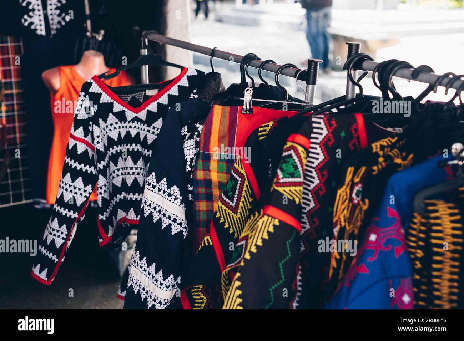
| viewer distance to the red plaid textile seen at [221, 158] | 156 centimeters |
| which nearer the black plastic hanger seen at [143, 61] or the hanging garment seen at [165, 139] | the hanging garment |
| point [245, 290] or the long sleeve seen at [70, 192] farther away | the long sleeve seen at [70, 192] |
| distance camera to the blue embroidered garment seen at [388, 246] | 123 centimeters |
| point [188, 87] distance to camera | 189 centimeters |
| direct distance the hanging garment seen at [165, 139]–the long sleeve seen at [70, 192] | 41 centimeters |
